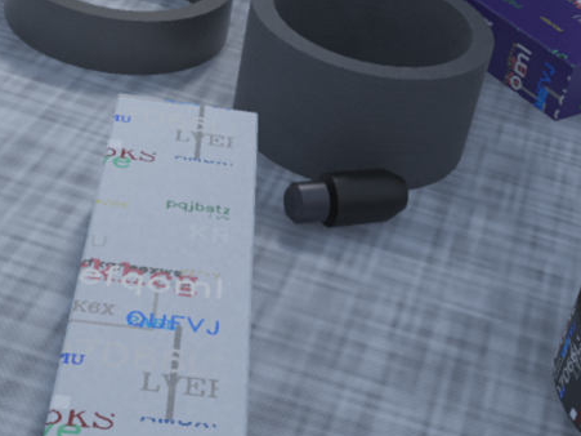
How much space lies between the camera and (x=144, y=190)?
36.4 cm

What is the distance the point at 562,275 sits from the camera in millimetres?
427

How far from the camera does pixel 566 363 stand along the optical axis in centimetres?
36.6

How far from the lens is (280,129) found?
0.446m

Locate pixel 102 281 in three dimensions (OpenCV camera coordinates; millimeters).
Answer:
(-49, 17, 328)

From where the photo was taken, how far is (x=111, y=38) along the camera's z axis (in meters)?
0.476

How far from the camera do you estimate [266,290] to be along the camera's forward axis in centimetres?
39.4

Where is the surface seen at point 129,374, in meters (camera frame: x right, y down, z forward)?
(-0.039, 0.038, 0.302)

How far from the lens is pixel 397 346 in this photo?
15.07 inches

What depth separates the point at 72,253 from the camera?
39.3cm

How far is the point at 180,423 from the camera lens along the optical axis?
11.49 inches
